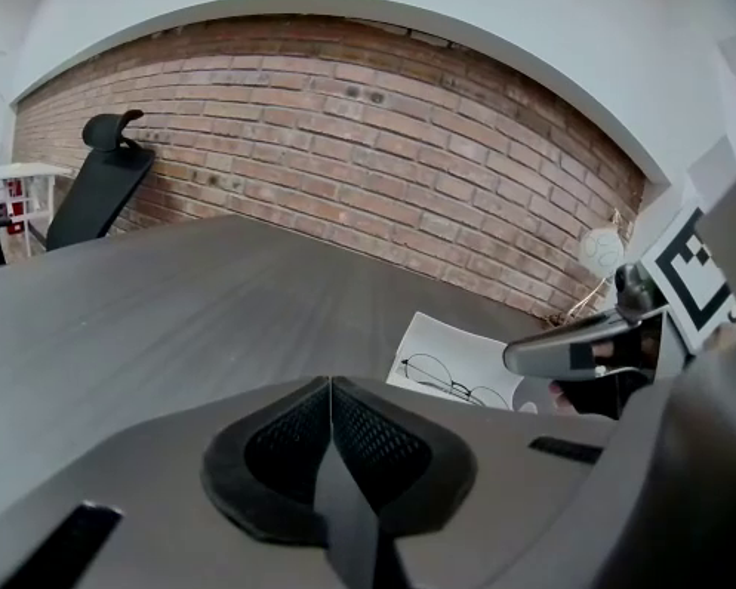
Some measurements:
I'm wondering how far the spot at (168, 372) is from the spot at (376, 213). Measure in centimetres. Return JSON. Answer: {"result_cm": 59.7}
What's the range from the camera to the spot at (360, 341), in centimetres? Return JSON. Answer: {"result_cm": 27.8}
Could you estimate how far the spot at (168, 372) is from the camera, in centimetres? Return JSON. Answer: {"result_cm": 13.1}
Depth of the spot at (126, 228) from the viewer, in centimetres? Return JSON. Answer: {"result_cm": 63.9}
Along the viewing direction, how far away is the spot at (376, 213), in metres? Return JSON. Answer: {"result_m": 0.617}
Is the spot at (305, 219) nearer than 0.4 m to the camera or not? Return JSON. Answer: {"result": false}
